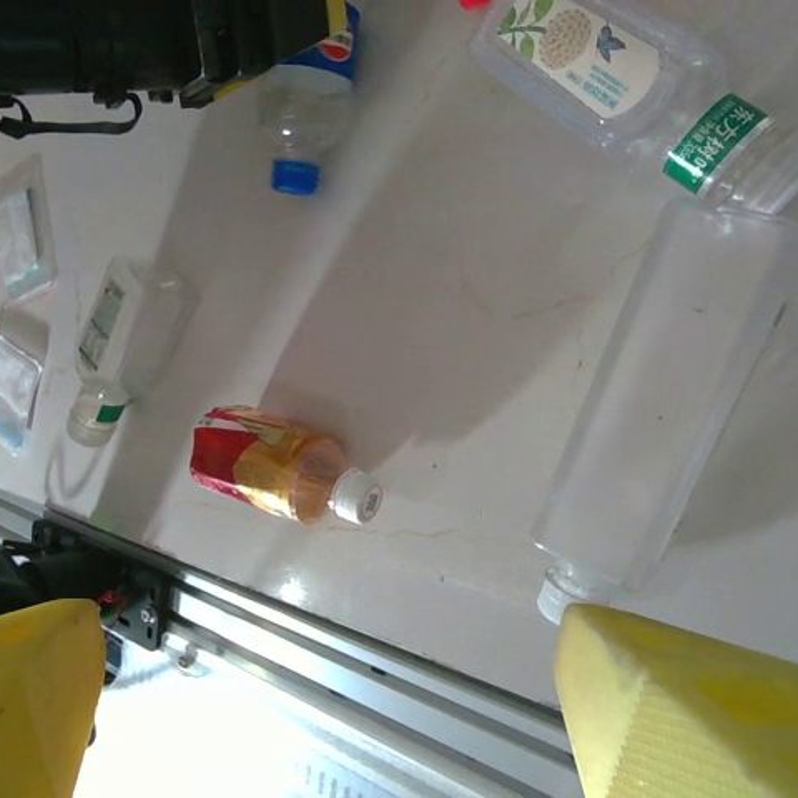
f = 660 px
What's the move from fingertips to the blue-capped bottle at [308, 95], per gripper axis?
Answer:
1.3 cm left; 5.9 cm up; 38.1 cm forward
